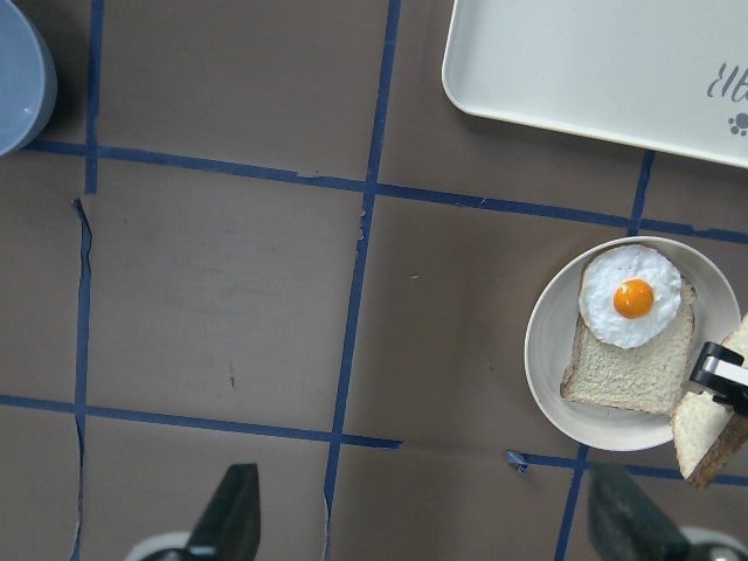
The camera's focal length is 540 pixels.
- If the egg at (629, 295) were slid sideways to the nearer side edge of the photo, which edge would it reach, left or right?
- Right
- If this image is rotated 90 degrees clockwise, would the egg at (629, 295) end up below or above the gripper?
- Below
